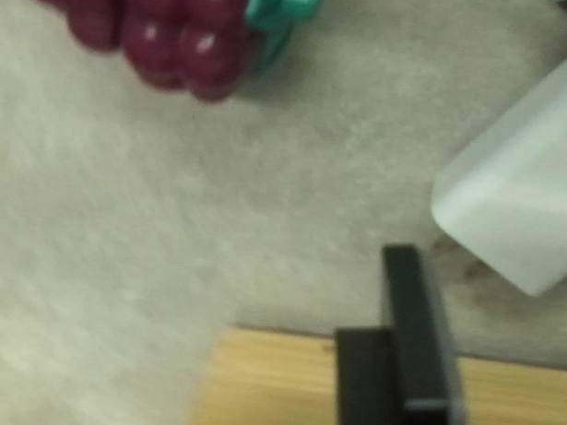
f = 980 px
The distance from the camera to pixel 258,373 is 294 millimeters.
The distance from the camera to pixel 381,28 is 247 millimeters.
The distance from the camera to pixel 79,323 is 334 millimeters.
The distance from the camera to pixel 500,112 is 254 millimeters.
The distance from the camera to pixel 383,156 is 269 millimeters.
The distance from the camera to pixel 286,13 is 214 millimeters.
